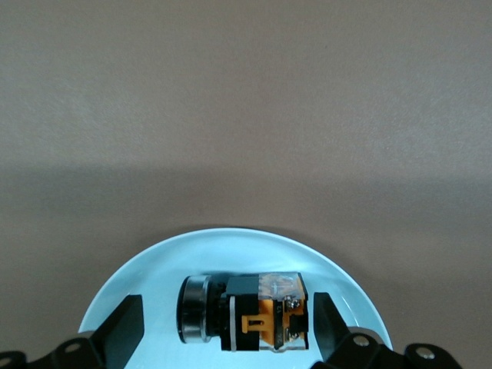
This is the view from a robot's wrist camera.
**I'd like the distance from the camera to the light blue plate seen at (154,274).**
~7.0 inches

**Based on the wrist camera, what up or down move of the end effector aligns it with the light blue plate seen at (154,274)?**
up: 0.4 inches

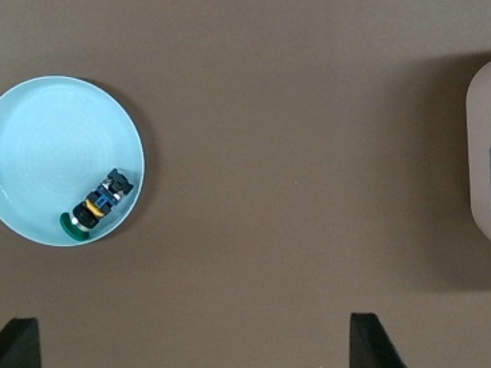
**I'd like the distance from the camera to the light blue plate seen at (54,134).**
~22.4 inches

**Based on the wrist camera, what up or down move of the end effector aligns it with the light blue plate seen at (54,134)?**
up: 0.7 inches

